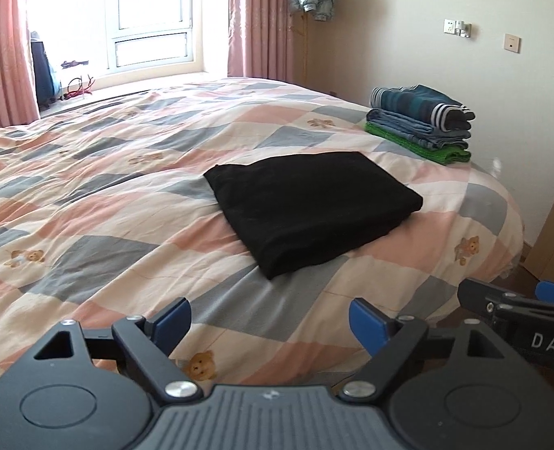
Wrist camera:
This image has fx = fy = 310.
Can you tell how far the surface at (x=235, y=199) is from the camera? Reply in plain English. Somewhere near 44.5 cm.
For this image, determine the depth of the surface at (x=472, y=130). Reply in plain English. The depth is 140.5 cm.
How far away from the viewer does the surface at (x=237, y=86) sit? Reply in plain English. Approximately 131.9 cm.
